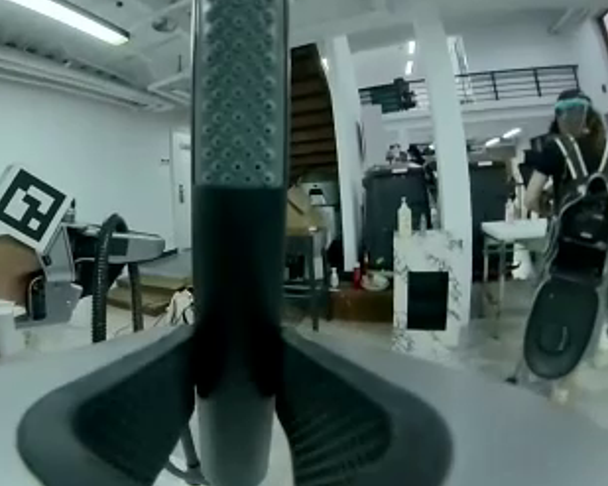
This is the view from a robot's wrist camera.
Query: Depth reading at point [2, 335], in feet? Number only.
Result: 5
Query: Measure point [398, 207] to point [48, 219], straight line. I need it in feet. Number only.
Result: 9
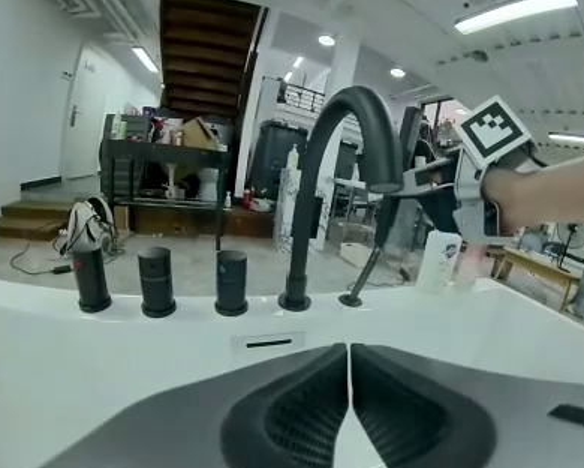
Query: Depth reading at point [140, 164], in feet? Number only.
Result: 7
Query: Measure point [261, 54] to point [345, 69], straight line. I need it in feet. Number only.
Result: 3
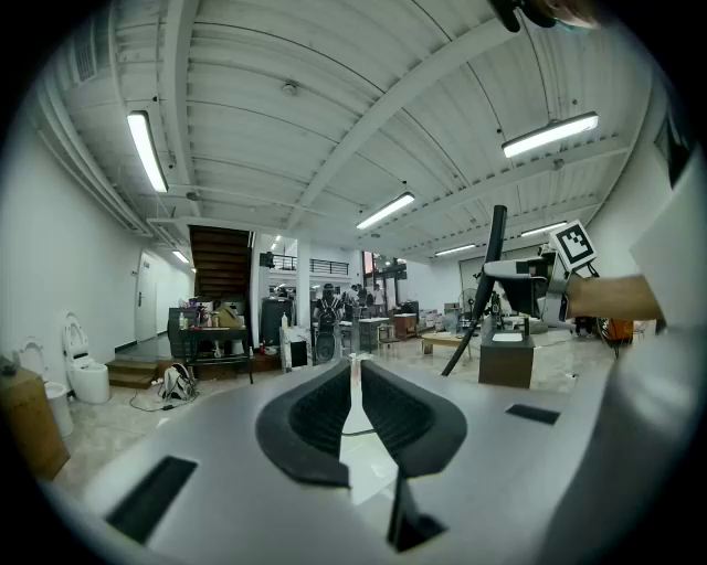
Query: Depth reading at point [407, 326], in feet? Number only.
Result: 16
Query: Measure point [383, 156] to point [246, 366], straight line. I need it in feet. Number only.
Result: 12
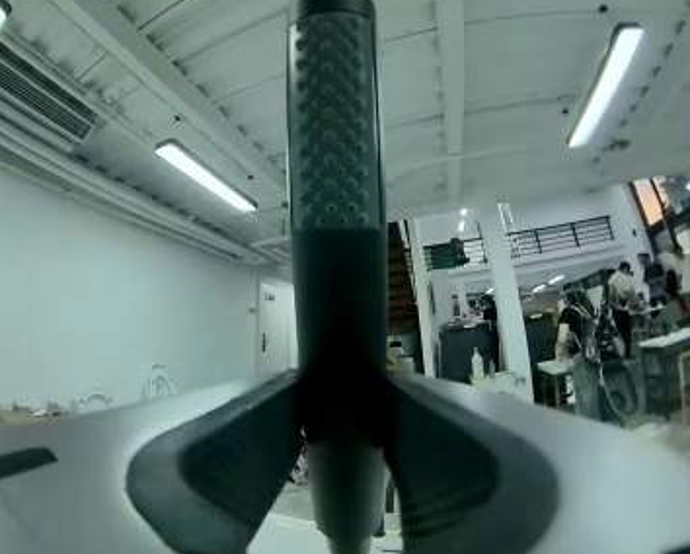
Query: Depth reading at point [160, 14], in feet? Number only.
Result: 3
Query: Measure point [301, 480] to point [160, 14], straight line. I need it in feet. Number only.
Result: 11
